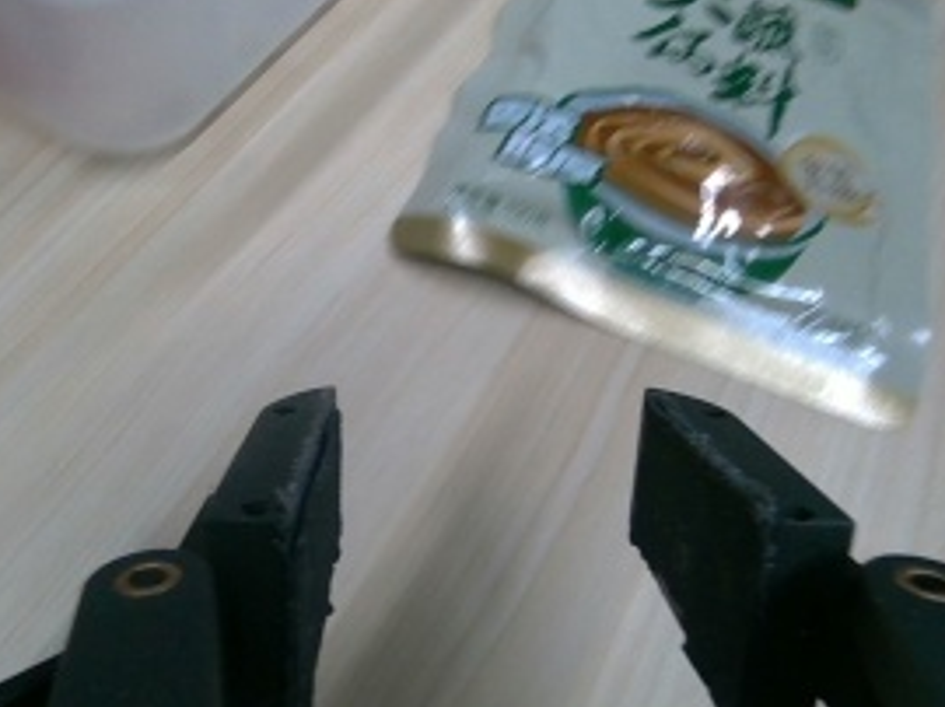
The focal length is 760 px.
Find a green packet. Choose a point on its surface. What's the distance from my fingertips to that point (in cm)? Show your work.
Where the fingertips would meet: pixel (488, 453), depth: about 11.4 cm
Green packet: pixel (677, 169), depth: about 18.3 cm
Ahead = object depth - fingertip depth = 18.3 - 11.4 = 6.9 cm
Right of the fingertips: about 5.2 cm
Down from the fingertips: about -6.4 cm
Total distance = sqrt(ahead^2 + right^2 + down^2) = sqrt(6.9^2 + 5.2^2 + (-6.4)^2) = 10.8 cm
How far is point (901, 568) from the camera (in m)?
0.07
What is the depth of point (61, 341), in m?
0.16
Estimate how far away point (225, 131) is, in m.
0.19
